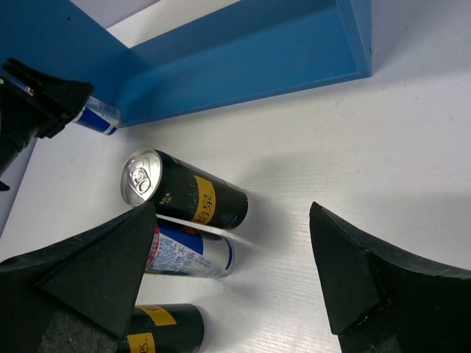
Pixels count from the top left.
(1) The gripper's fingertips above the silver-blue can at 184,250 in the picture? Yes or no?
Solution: Yes.
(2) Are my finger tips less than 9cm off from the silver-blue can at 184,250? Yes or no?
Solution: No.
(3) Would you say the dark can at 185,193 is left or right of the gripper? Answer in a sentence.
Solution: Pretty sure it's left.
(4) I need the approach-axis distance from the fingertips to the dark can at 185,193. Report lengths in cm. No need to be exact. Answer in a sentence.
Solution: It's 7cm.
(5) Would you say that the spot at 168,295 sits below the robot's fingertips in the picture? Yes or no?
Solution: Yes.
